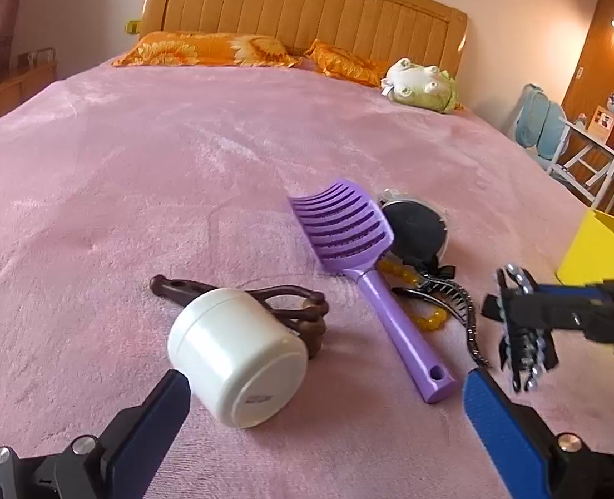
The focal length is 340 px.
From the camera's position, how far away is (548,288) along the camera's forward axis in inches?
6.51

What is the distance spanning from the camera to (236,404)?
13.7 cm

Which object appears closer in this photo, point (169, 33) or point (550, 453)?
point (550, 453)

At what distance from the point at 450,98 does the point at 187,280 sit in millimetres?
1375

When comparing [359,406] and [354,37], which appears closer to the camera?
[359,406]

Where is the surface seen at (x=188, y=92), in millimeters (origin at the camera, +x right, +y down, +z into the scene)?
(-304, -406, 772)

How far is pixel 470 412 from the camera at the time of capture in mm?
96

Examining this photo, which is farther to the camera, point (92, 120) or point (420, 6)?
point (420, 6)

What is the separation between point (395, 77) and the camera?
1217 millimetres

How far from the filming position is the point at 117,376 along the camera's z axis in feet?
0.544

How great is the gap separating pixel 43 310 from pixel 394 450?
254 mm

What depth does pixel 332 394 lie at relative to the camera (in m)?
0.190

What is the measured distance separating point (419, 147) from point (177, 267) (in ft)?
1.992

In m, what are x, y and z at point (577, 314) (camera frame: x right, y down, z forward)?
(0.129, 0.028, 0.123)

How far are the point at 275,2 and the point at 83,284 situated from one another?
1.771 metres

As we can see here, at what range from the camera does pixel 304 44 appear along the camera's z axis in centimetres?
155.8

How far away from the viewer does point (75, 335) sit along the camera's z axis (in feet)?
0.598

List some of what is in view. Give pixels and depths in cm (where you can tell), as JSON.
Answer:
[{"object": "brown hand-grip exerciser", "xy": [296, 306]}, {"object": "plush toy", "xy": [421, 87], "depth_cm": 118.9}, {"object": "white jar", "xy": [240, 356], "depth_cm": 13.9}]
